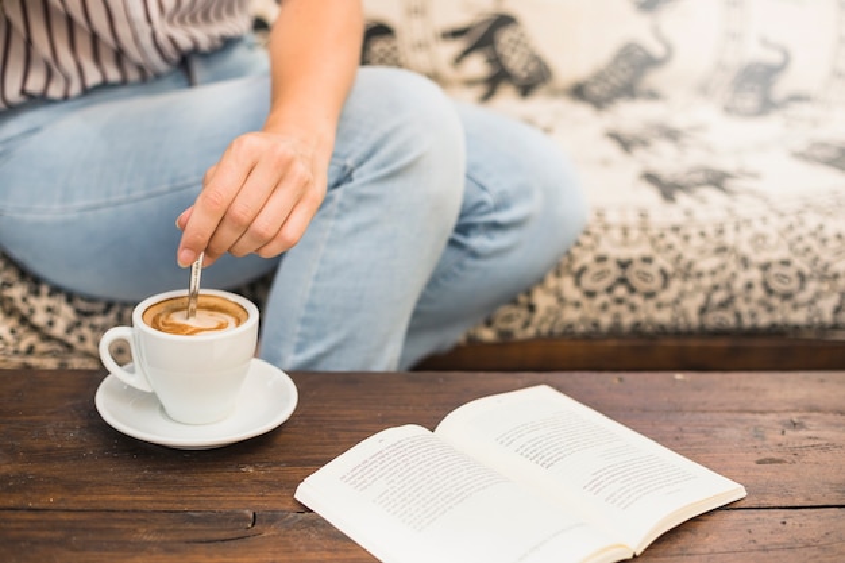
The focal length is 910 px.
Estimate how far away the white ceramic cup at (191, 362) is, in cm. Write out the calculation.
Opposite edges: (98, 349), (256, 349)
Real span ≈ 11.1 cm
Span in the image = 256 − 98 = 158 px
Distance from the camera = focal length × real span ÷ span in the image = 910 × 11.1 ÷ 158 = 63.9 cm
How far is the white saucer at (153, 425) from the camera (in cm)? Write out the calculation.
Opposite edges: (100, 416), (298, 397)
Real span ≈ 14.6 cm
Span in the image = √((298 − 100)² + (416 − 397)²) = 199 px
Distance from the camera = focal length × real span ÷ span in the image = 910 × 14.6 ÷ 199 = 66.8 cm
